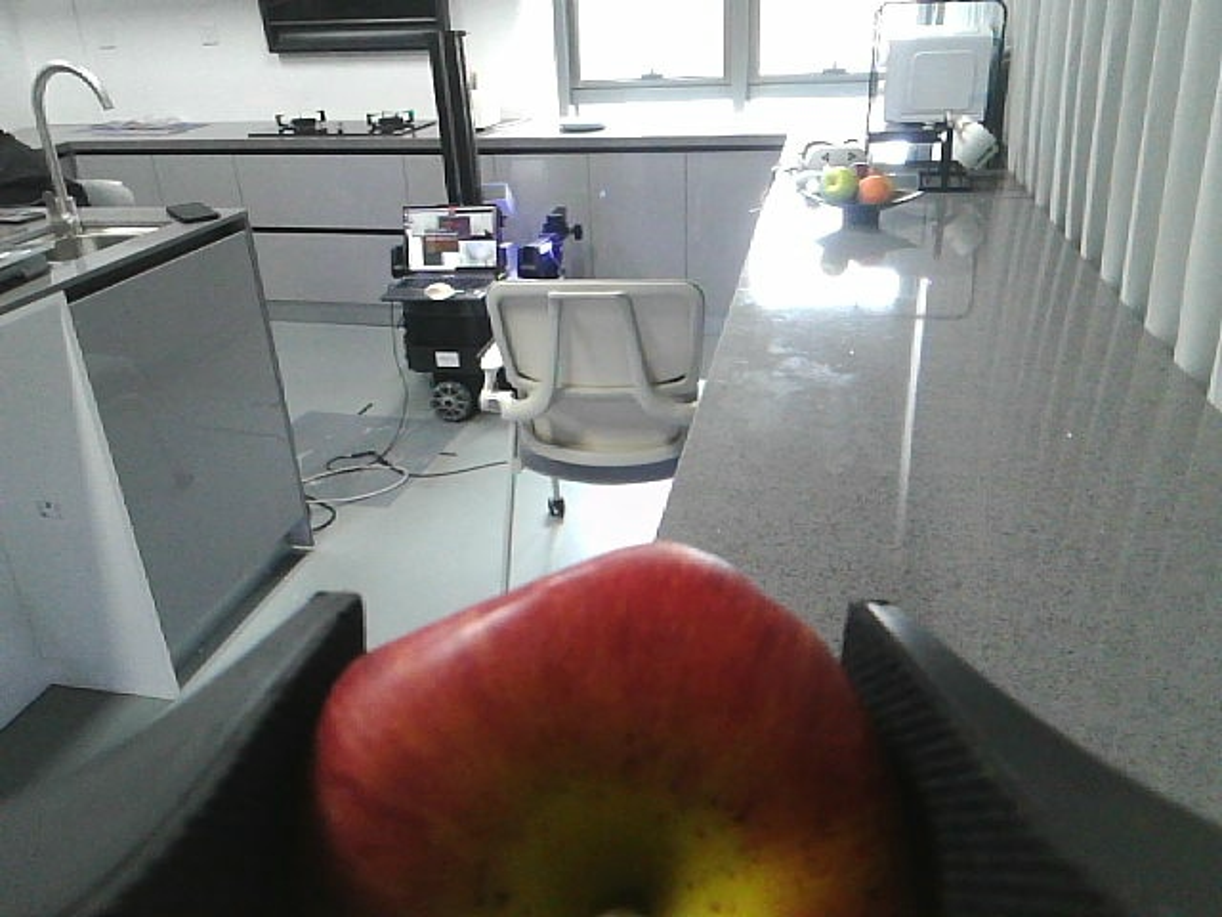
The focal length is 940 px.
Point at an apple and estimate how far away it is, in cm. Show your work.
Position in the image: (621, 736)
Opposite edges: (319, 729), (871, 729)
Size in the image = 871 - 319 = 552 px
Real size ≈ 5.6 cm
Distance from the camera = focal length * real size / size in the image = 940 * 5.6 / 552 = 9.5 cm
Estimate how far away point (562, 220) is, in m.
3.689
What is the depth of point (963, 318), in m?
1.590
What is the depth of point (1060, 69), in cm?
208.6
